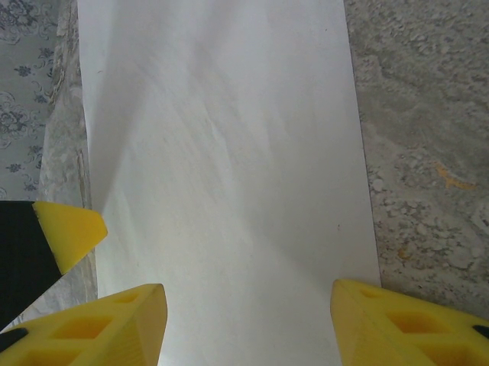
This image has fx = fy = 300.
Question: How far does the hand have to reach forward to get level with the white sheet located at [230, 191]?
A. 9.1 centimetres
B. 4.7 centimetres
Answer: B

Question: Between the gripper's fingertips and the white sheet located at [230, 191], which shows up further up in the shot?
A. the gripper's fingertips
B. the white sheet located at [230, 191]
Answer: B

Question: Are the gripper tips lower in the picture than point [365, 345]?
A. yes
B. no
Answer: B

